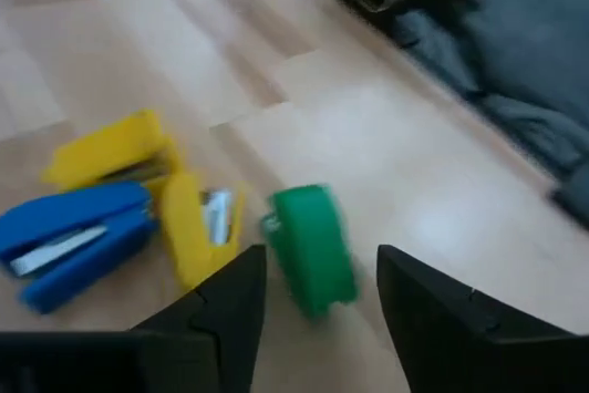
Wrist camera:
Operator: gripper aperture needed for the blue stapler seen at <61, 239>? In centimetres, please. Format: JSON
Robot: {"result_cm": 2.5}
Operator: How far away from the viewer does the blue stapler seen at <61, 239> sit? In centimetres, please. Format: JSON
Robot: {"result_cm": 9.0}
